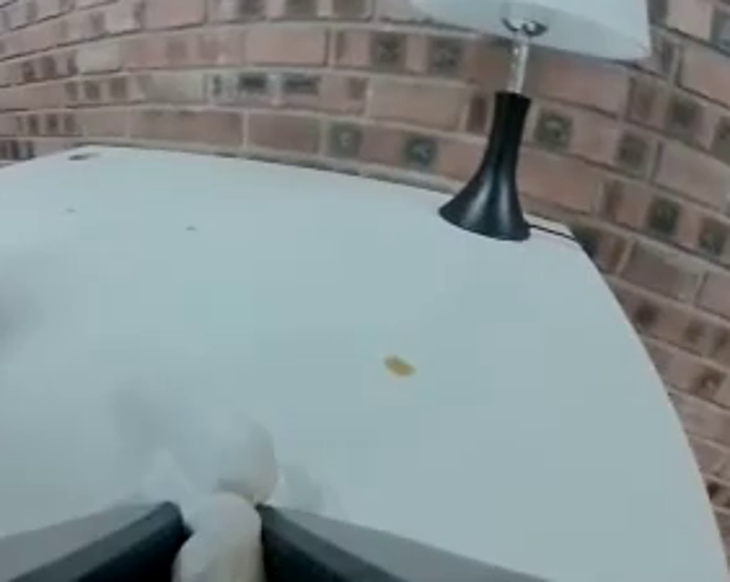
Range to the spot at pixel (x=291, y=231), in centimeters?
32.6 centimeters
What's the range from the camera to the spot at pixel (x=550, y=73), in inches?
17.8 inches
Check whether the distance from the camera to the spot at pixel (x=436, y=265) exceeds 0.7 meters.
No
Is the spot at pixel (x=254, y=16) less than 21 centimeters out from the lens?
No
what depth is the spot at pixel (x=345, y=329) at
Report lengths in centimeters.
21.3 centimeters
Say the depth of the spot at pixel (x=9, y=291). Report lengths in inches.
6.8 inches
